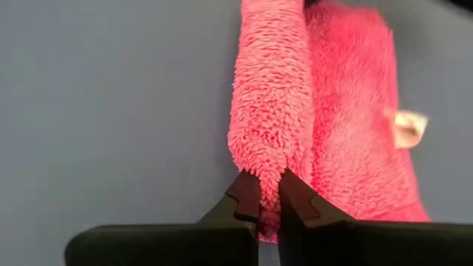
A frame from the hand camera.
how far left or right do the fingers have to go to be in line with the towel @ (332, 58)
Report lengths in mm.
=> right by 45 mm
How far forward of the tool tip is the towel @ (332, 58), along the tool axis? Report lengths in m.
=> ~0.049 m
